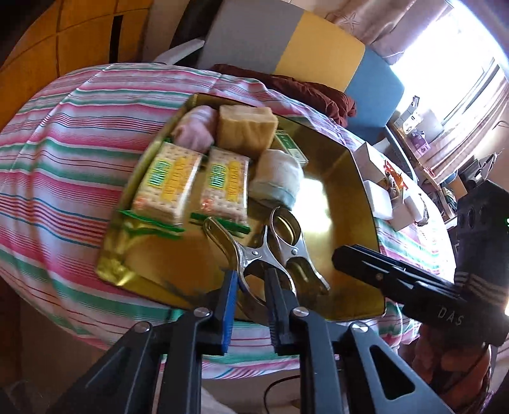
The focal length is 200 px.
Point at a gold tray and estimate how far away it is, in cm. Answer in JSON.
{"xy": [337, 235], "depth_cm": 25.7}
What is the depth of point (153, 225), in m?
0.166
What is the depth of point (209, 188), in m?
0.190
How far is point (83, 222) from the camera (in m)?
0.152
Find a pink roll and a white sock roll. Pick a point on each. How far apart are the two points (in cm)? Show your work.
Pink roll: pixel (195, 127), depth ≈ 20.8 cm
White sock roll: pixel (276, 178), depth ≈ 21.3 cm
Difference in the image plane ≈ 11.5 cm
Depth difference = 21.3 - 20.8 = 0.5 cm
Distance = √(difference in the image plane² + depth difference²) = √(11.5² + 0.5²) = 11.5 cm
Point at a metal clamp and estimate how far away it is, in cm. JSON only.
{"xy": [237, 248], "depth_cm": 14.5}
